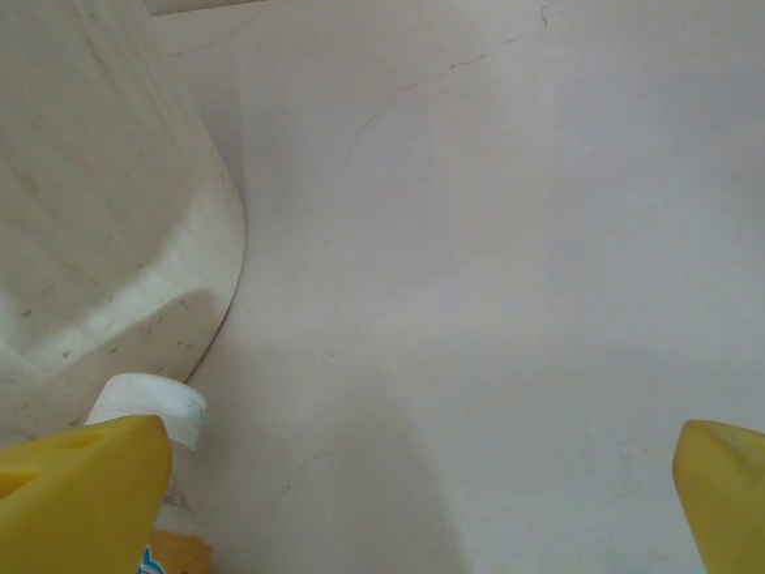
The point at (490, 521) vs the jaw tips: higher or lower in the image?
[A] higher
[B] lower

[B]

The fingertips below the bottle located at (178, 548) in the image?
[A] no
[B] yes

[A]

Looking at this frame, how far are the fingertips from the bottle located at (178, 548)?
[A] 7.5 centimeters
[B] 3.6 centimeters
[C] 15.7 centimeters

[A]

